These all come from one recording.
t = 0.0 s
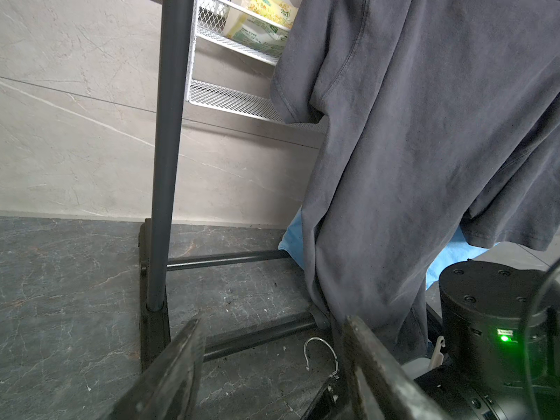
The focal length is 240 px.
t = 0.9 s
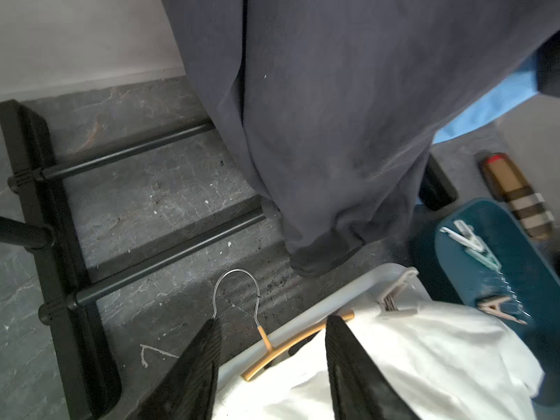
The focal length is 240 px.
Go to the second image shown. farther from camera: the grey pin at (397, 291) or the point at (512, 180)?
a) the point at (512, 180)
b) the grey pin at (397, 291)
a

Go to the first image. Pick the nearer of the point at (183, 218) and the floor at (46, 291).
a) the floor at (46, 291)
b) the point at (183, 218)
a

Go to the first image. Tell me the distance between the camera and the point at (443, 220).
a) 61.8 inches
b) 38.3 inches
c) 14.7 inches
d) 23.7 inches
c

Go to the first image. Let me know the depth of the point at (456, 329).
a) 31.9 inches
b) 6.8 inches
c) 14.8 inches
b

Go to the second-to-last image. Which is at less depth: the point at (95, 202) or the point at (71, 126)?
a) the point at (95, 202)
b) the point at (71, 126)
b

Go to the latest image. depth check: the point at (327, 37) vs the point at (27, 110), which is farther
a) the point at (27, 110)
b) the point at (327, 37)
a

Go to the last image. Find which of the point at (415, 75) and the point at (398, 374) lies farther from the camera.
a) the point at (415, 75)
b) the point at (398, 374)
b

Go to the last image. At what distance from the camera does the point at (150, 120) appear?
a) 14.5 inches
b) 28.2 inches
a

